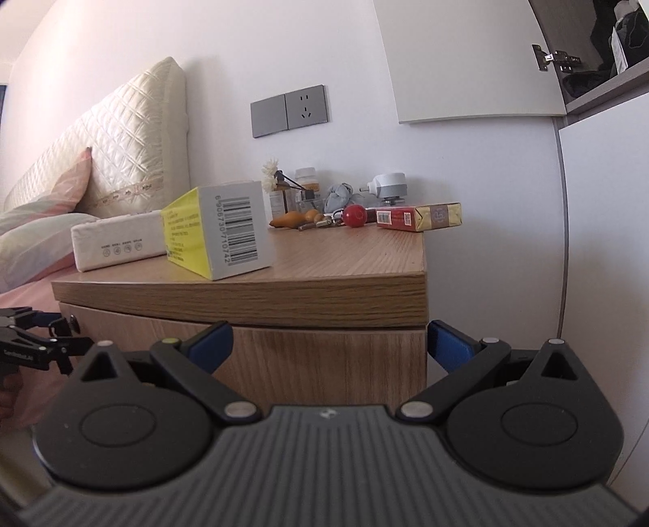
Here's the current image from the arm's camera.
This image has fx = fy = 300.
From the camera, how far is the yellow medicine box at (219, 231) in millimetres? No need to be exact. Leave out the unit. 152
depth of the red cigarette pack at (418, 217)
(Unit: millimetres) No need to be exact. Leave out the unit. 242
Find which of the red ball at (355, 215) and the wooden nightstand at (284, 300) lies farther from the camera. red ball
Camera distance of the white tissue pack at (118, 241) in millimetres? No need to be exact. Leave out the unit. 298
